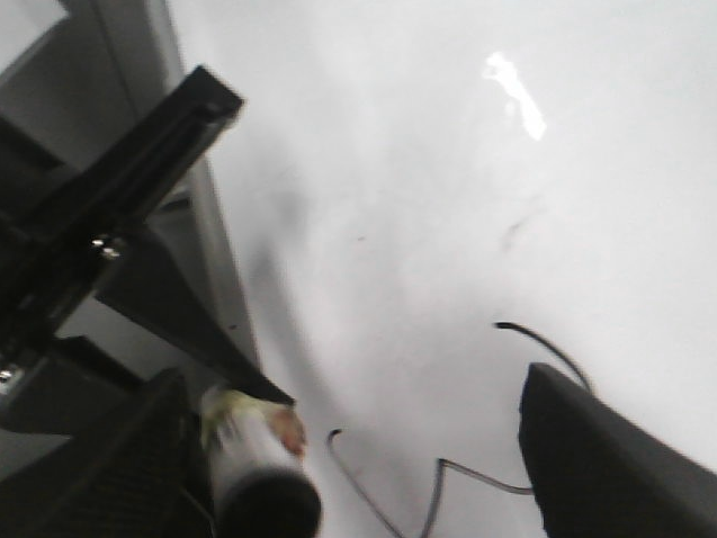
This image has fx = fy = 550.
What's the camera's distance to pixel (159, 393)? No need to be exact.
~0.10 meters
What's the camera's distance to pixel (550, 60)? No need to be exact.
~0.21 meters
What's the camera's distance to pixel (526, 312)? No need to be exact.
~0.21 meters
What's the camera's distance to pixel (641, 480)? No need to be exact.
~0.07 meters
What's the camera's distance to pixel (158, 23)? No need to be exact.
~0.38 meters
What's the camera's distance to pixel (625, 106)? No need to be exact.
~0.19 meters
